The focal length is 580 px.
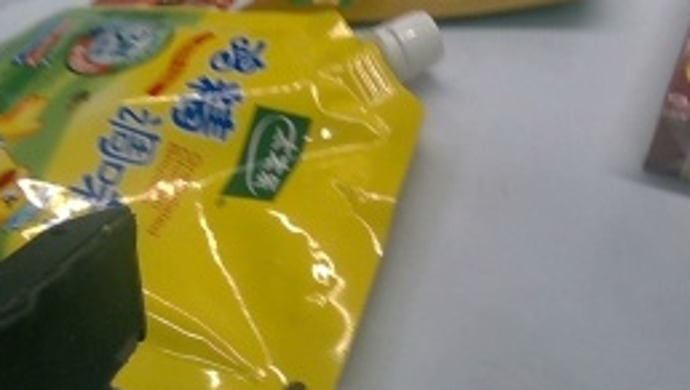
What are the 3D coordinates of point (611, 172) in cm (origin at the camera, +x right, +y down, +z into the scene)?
(8.2, -0.7, 17.5)

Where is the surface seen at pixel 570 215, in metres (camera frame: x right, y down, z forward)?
(0.067, 0.006, 0.169)

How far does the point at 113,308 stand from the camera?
8.0 cm

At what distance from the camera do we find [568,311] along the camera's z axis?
0.151 meters

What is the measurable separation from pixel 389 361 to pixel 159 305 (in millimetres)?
63

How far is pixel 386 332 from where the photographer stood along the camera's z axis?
157 millimetres

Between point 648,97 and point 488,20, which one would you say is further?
point 488,20

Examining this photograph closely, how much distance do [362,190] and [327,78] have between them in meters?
0.044

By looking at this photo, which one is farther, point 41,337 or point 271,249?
point 271,249

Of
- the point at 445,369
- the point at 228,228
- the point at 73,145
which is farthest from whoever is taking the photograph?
the point at 73,145

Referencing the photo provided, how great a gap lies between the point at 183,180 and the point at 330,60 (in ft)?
0.206

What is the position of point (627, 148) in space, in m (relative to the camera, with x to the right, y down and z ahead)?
(0.090, -0.015, 0.180)

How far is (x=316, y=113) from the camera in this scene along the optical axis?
0.185 meters

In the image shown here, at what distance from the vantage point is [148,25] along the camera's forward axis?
0.233 meters

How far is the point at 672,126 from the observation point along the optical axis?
0.517 feet

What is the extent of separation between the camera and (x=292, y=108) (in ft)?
0.612

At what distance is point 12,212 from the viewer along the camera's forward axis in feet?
0.590

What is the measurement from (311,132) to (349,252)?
44 mm

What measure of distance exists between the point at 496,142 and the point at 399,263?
0.178 feet

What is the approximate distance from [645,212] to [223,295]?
0.401 feet

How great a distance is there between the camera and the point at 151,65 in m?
0.209

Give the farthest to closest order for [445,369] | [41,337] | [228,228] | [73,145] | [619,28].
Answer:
1. [619,28]
2. [73,145]
3. [228,228]
4. [445,369]
5. [41,337]

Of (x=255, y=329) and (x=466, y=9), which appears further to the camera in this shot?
(x=466, y=9)
